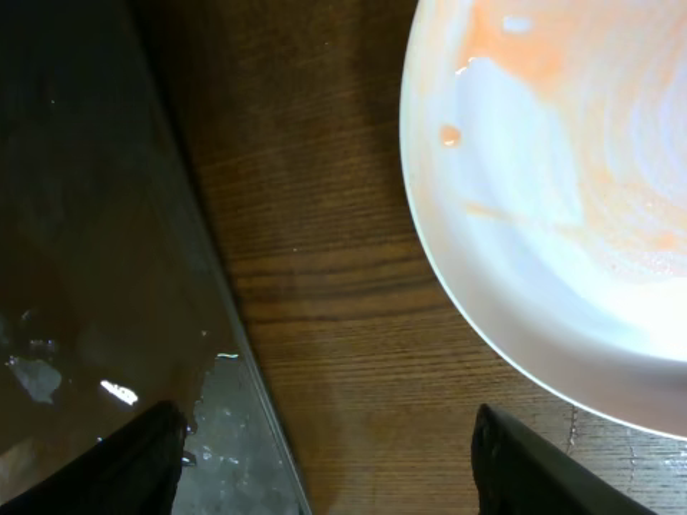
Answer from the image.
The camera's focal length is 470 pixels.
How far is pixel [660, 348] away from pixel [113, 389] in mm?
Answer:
226
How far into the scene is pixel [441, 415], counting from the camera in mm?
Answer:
184
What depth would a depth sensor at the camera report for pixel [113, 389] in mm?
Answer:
219
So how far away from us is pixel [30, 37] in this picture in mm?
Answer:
172
